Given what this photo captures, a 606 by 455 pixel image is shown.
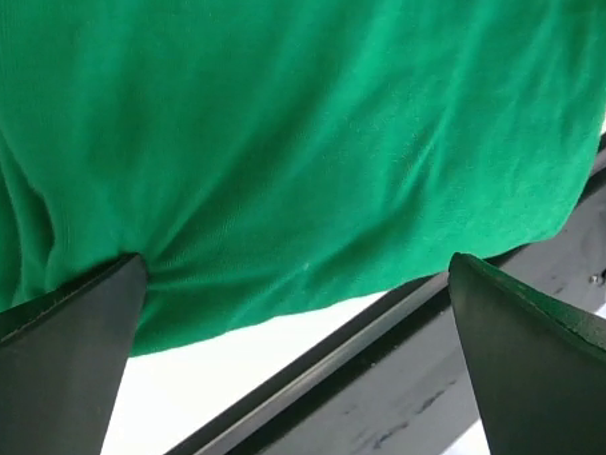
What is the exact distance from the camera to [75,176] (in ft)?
0.37

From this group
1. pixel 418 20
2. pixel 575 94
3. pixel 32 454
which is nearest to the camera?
pixel 32 454

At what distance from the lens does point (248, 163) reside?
138 mm

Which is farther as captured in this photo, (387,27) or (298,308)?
(298,308)

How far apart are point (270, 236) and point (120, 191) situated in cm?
4.4

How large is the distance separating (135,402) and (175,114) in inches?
4.17

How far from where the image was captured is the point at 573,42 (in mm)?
184

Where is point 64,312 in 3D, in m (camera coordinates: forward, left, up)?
(0.103, 0.047, -0.017)

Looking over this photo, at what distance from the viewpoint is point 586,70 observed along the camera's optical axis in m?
0.19

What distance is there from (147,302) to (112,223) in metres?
0.03

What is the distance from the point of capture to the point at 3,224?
121mm

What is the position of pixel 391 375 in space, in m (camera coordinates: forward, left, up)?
(0.271, -0.045, -0.075)

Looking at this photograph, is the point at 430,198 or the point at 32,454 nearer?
the point at 32,454

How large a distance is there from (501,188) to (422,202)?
0.04 metres

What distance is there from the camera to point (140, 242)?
132 mm

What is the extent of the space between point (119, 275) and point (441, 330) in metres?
0.20

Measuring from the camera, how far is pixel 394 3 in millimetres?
142

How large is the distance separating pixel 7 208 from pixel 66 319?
0.04 metres

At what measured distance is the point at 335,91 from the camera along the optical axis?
14.1cm

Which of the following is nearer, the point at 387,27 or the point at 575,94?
the point at 387,27

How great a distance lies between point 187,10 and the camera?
0.11 meters

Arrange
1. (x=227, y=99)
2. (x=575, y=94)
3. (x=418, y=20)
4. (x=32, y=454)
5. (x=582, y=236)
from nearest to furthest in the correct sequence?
(x=32, y=454) < (x=227, y=99) < (x=418, y=20) < (x=575, y=94) < (x=582, y=236)

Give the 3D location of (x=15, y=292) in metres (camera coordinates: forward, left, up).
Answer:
(0.131, 0.072, -0.016)
